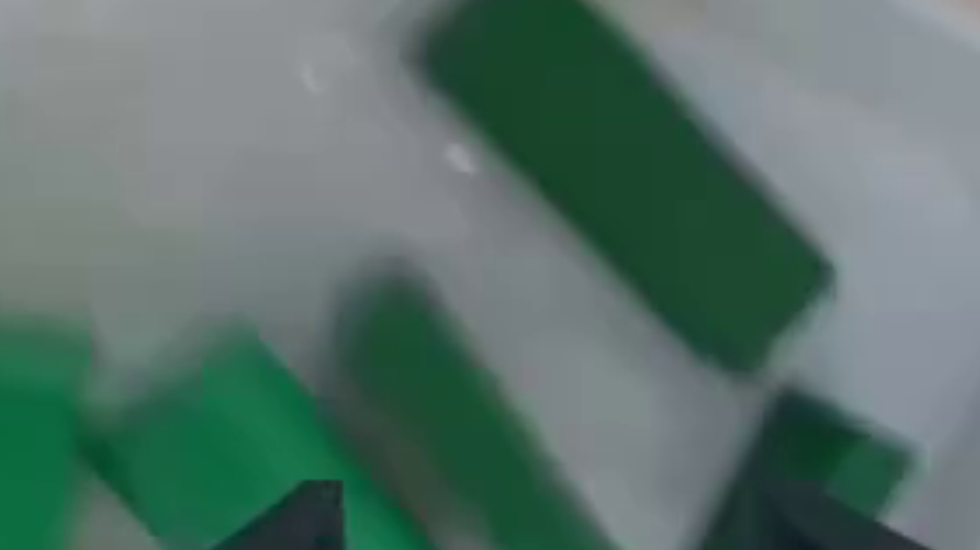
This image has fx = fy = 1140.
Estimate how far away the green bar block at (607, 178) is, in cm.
18.4
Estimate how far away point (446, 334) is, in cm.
18.6
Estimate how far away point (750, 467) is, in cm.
20.9
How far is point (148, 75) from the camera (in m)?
0.17
